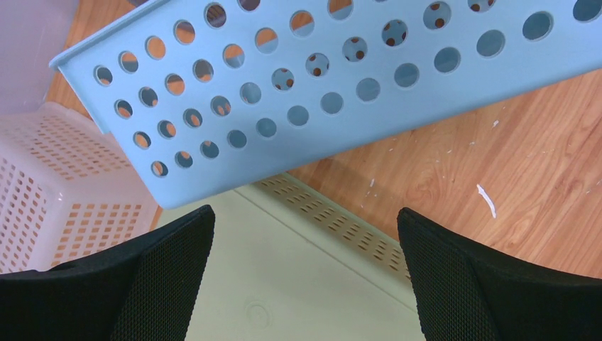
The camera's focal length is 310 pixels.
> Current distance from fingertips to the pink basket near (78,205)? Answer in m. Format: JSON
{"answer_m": 0.306}
